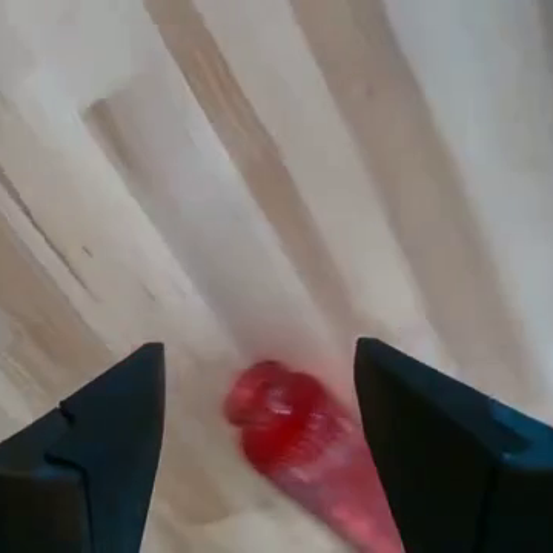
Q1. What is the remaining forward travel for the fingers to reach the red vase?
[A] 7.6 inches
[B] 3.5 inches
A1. [B]

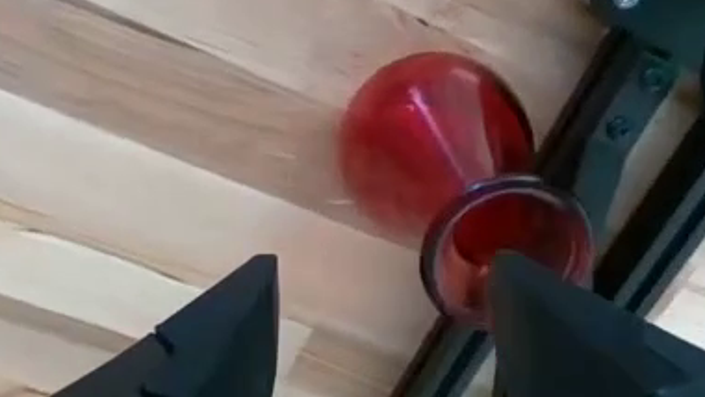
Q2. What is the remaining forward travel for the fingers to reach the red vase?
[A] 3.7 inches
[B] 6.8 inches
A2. [A]

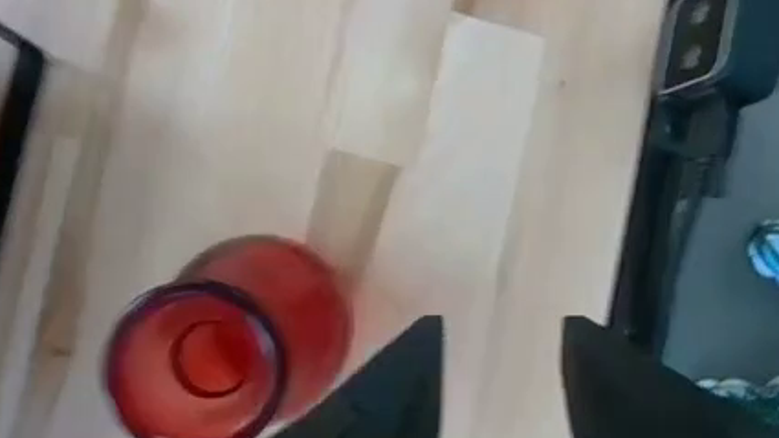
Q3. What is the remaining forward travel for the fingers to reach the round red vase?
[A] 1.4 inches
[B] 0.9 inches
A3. [A]

